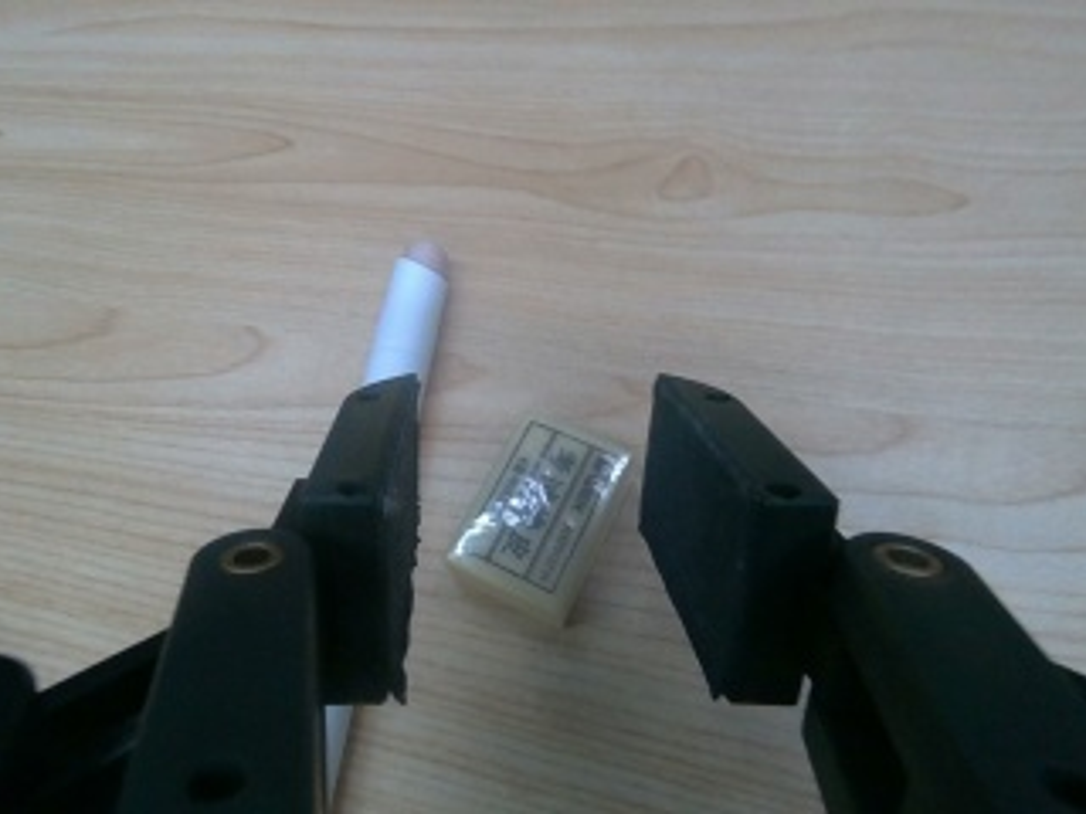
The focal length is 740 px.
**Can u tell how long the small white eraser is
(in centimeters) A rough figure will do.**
3 centimetres

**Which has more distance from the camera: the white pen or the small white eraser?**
the white pen

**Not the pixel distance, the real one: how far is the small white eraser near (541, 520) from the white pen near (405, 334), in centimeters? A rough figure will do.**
5 centimetres

